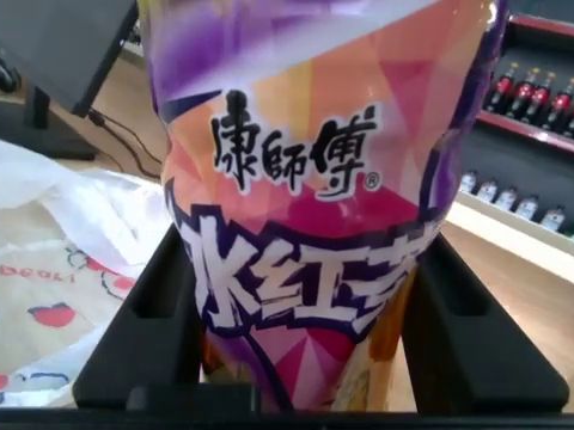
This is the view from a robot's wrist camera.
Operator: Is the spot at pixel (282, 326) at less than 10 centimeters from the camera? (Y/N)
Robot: Y
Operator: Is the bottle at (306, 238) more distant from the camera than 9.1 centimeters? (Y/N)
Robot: N
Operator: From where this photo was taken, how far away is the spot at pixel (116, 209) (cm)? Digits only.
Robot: 40.4
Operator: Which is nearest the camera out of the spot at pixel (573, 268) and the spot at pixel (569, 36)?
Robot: spot at pixel (573, 268)
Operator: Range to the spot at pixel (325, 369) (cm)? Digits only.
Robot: 8.3
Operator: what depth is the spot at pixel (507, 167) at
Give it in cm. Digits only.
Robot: 180.6
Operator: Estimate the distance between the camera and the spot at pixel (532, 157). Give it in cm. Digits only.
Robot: 174.5
